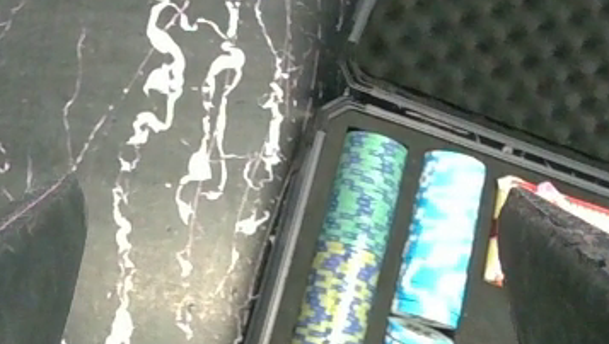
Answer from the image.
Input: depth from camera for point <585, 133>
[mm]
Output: 486 mm
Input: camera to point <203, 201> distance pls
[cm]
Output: 46 cm
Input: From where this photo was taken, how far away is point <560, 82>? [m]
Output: 0.47 m
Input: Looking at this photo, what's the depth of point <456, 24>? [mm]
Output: 455 mm
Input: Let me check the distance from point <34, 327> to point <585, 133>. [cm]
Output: 43 cm
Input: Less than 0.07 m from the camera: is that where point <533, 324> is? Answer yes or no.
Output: No
